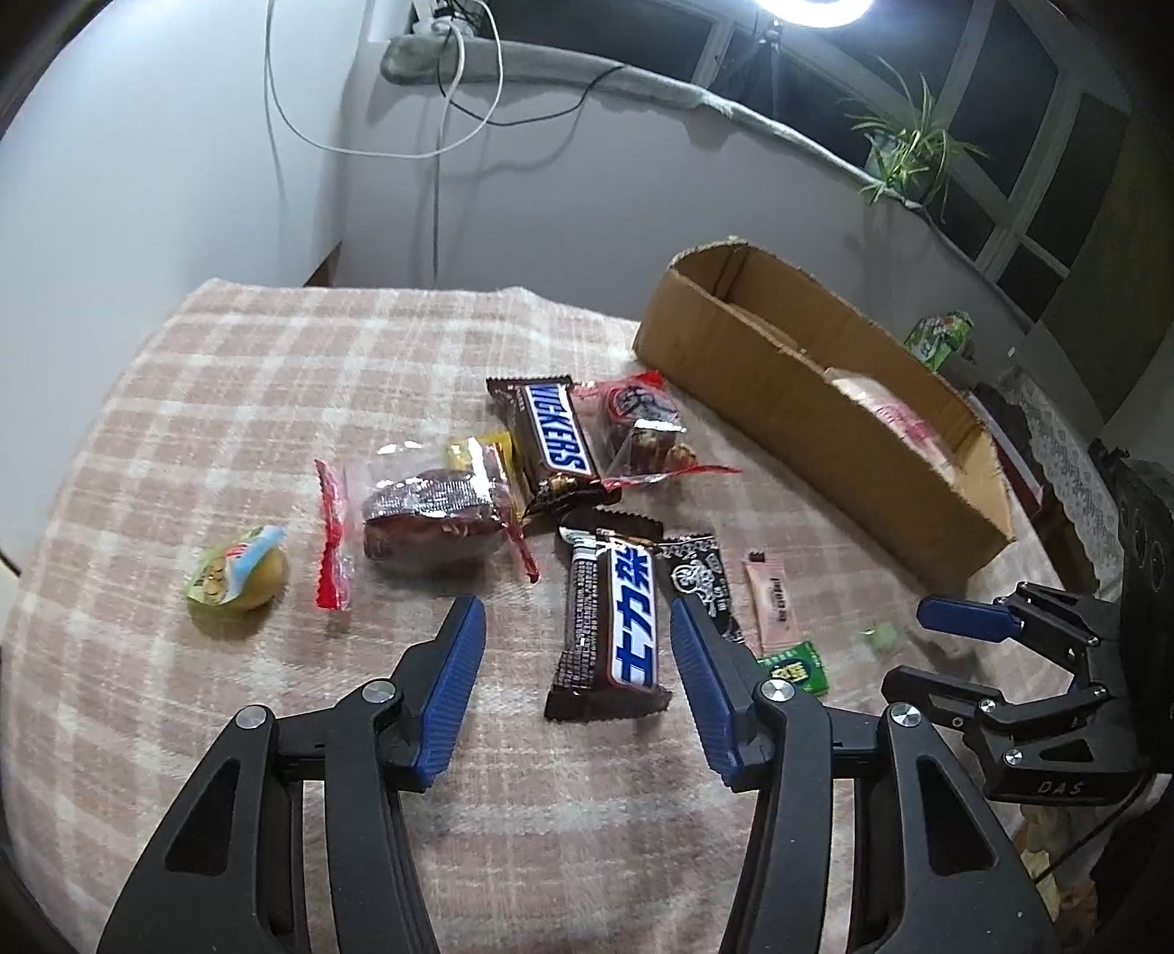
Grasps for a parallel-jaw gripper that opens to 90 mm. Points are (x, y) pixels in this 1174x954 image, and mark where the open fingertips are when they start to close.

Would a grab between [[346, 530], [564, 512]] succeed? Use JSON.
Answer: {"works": false, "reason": "finger_hits_object"}

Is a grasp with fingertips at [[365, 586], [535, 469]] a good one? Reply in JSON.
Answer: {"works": false, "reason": "slips"}

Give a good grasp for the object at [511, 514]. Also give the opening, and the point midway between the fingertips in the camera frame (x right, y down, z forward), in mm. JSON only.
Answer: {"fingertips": [[302, 545], [535, 510]], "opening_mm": 88, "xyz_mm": [-56, 14, 152]}

